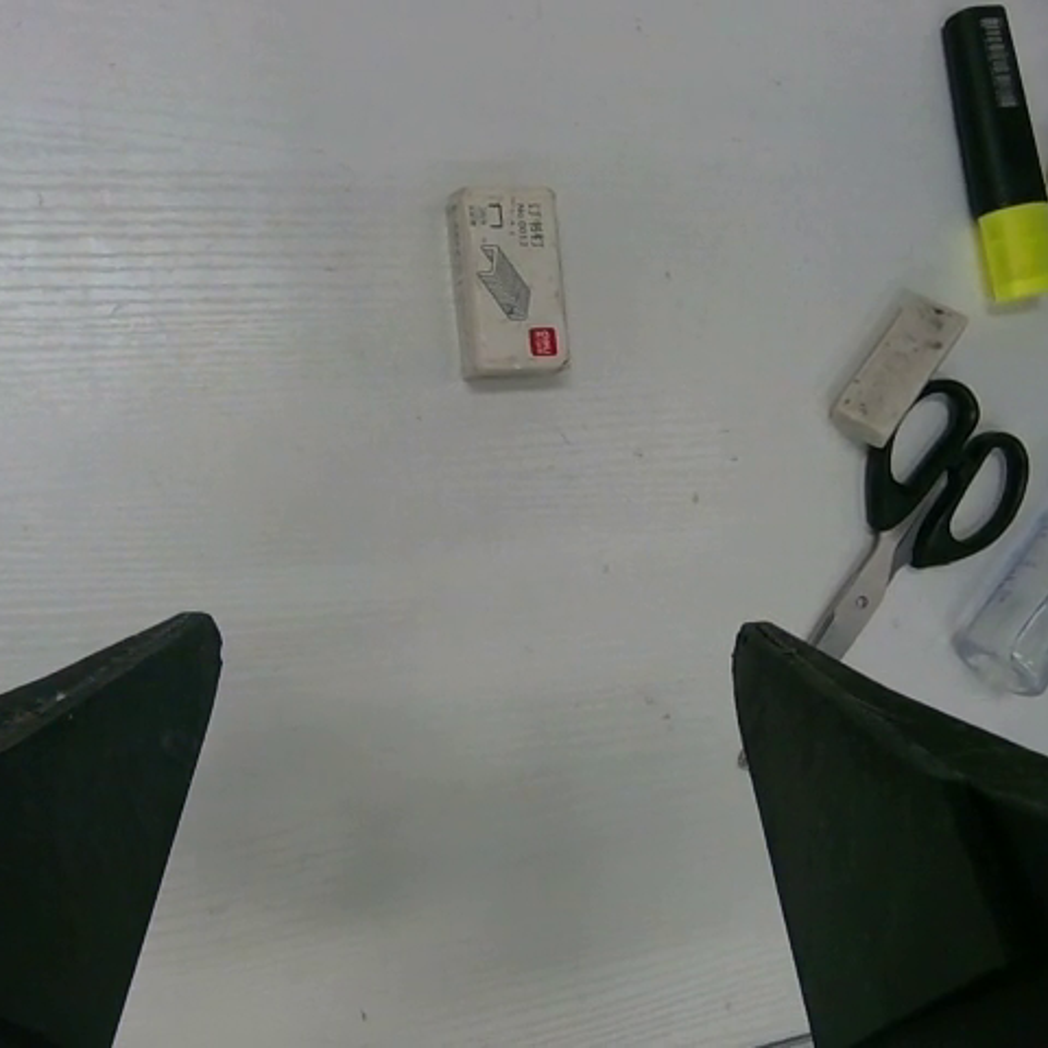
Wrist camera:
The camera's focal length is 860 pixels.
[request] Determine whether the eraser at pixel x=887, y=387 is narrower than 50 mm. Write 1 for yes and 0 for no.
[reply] 1
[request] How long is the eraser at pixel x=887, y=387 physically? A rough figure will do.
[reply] About 57 mm.
